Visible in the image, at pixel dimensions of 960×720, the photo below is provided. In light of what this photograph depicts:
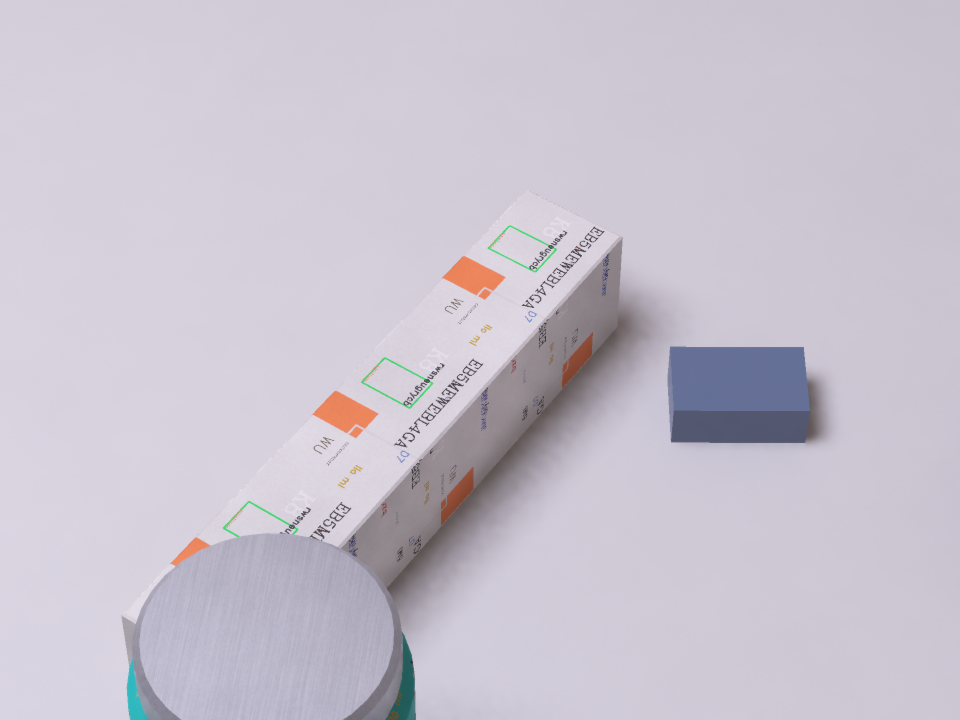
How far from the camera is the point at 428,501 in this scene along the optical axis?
0.849 metres

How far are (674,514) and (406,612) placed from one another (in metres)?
0.090

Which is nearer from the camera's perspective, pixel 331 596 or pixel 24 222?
pixel 331 596

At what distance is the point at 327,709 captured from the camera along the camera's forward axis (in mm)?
692

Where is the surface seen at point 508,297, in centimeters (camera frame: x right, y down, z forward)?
(0.9, -1.9, 87.0)

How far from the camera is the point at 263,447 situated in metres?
0.888

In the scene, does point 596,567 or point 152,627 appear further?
point 596,567

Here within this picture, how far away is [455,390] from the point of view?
846mm

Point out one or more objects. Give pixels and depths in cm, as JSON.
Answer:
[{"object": "block", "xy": [738, 395], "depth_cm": 88.2}]

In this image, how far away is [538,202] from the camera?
35.30 inches

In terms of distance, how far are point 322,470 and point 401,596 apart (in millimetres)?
51

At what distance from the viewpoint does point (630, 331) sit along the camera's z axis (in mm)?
920

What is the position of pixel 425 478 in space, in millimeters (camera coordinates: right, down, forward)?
(-16, 35, 838)

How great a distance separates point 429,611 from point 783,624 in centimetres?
10.6

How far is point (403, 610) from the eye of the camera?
847 millimetres

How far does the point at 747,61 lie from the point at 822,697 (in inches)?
10.66

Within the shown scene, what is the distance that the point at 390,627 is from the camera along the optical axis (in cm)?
70.8

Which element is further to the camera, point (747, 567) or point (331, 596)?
point (747, 567)
